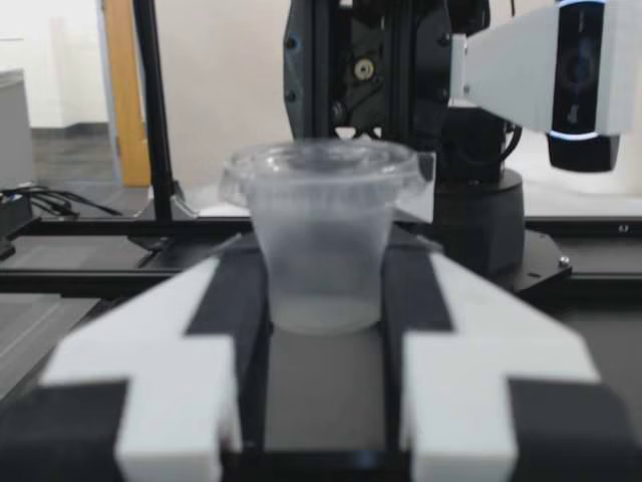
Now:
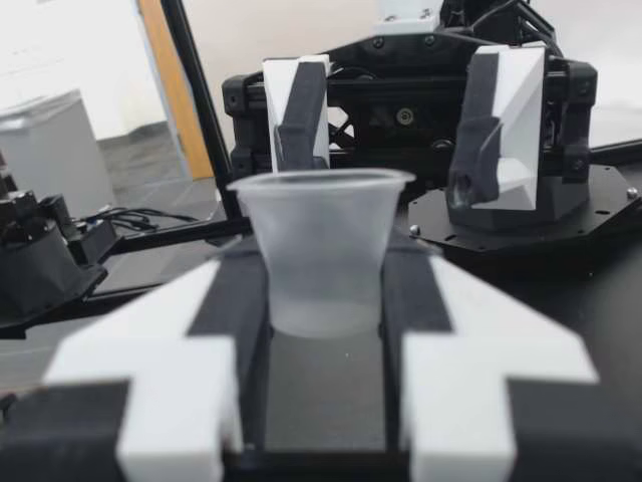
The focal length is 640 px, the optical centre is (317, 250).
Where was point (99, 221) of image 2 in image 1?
[17, 196]
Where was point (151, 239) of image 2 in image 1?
[71, 226]
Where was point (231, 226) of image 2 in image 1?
[157, 228]
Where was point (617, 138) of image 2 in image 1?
[551, 214]
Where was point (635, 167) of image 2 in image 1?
[562, 241]
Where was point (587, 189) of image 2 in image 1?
[522, 251]
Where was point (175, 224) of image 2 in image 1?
[98, 215]
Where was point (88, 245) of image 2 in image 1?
[1, 218]
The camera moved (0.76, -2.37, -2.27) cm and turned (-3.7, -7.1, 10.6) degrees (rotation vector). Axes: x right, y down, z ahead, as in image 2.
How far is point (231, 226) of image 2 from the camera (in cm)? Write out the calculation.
Match in image 1: (157, 228)
Lens distortion: small
With the camera's turn undone = (157, 228) rotated by (3.7, 7.1, -10.6) degrees = (233, 210)
Shift in y = 210 - 226 = -16 px
Pixels from centre = 210 - 250 = -40 px
Depth = (focal length * move down - pixels from centre * move ahead) / shift = (640 * (-2.37) - (-40) * (-2.27)) / (-16) = (-1516.8 - 90.8) / (-16) = -1607.6 / (-16) = 100.5 cm
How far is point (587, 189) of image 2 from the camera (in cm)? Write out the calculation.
Match in image 1: (522, 251)
Lens distortion: small
With the camera's turn undone = (522, 251) rotated by (3.7, 7.1, -10.6) degrees = (607, 161)
Shift in y = 161 - 189 = -28 px
Pixels from centre = 161 - 250 = -89 px
Depth = (focal length * move down - pixels from centre * move ahead) / shift = (640 * (-2.37) - (-89) * (-2.27)) / (-28) = (-1516.8 - 202.03) / (-28) = -1718.83 / (-28) = 61.4 cm
